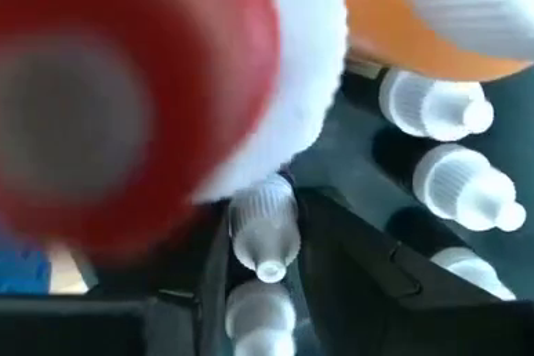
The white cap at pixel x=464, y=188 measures 16 mm across.
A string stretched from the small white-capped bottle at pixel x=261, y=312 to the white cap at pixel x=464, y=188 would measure 55 mm.
